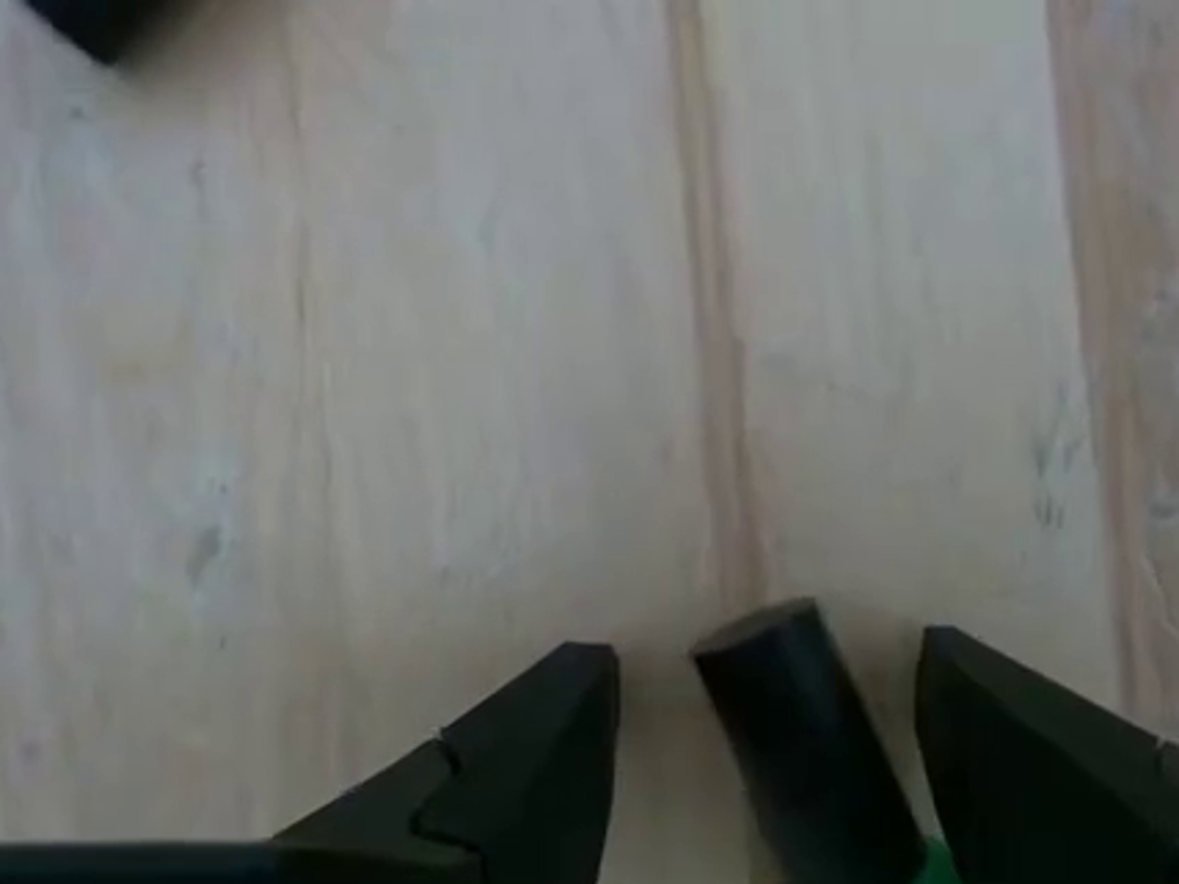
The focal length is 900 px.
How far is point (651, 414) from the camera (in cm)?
9.4
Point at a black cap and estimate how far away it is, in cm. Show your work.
Pixel: (825, 788)
Edges: (747, 789), (874, 736)
Size in the image = √((874 - 747)² + (789 - 736)²) = 138 px
Real size ≈ 1.4 cm
Depth = focal length × real size / size in the image = 900 × 1.4 / 138 = 9.1 cm
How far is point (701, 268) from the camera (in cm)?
9.3
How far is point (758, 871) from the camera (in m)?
0.099
